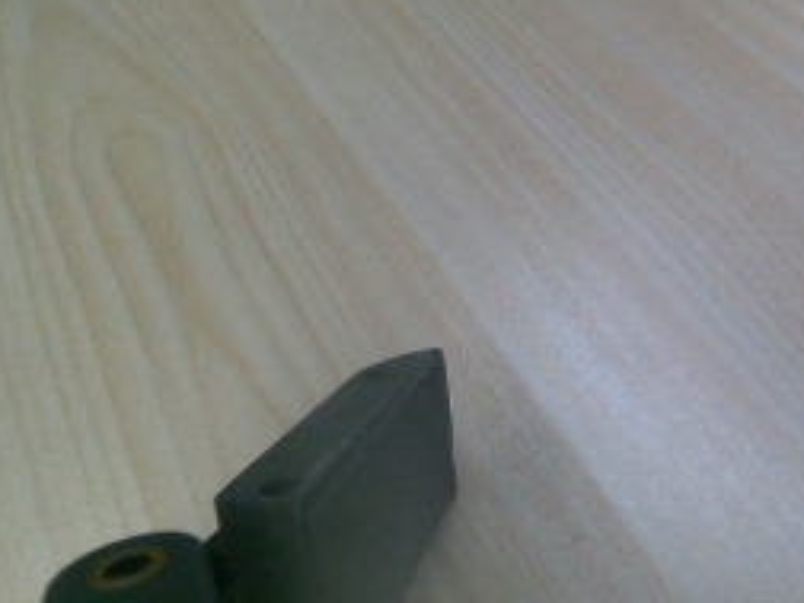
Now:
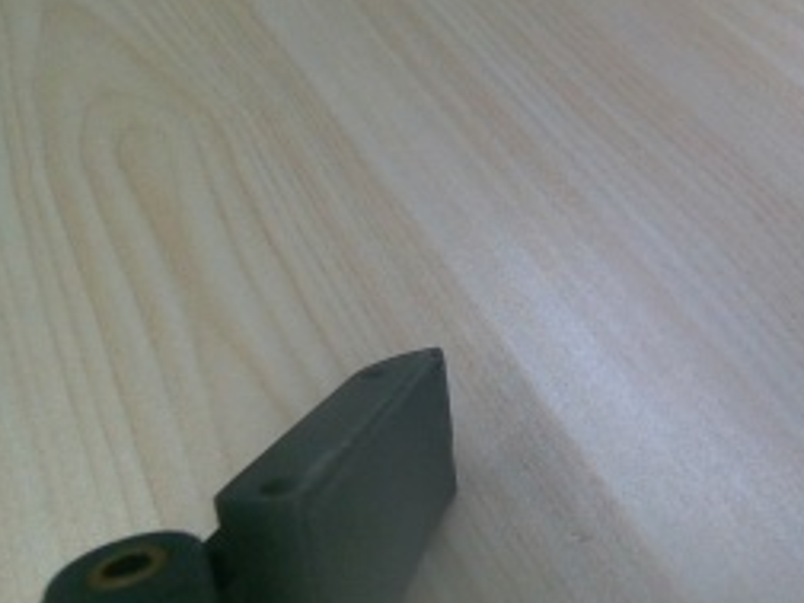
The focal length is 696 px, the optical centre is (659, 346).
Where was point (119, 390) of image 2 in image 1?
[111, 396]
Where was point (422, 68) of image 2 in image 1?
[413, 70]
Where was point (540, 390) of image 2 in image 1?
[533, 391]
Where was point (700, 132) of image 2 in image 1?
[691, 132]
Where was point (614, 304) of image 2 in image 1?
[606, 305]
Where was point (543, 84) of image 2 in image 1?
[535, 85]
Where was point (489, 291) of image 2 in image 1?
[481, 293]
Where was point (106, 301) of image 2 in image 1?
[98, 306]
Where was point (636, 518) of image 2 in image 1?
[629, 518]
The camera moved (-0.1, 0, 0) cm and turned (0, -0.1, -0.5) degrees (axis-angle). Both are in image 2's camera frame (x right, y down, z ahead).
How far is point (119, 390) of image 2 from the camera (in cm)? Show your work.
In image 1: (111, 396)
Lens distortion: small
Corrected for the turn = (111, 396) rotated by (0, 0.1, 0.5) degrees = (113, 391)
Disparity in x = 113 - 119 = -6 px, too small to triangulate
Depth by eye ≈ 11.1 cm
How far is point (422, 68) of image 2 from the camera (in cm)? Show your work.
In image 1: (413, 70)
Lens distortion: small
Corrected for the turn = (413, 70) rotated by (0, 0.1, 0.5) degrees = (417, 68)
Disparity in x = 417 - 422 = -5 px, too small to triangulate
Depth by eye ≈ 14.7 cm
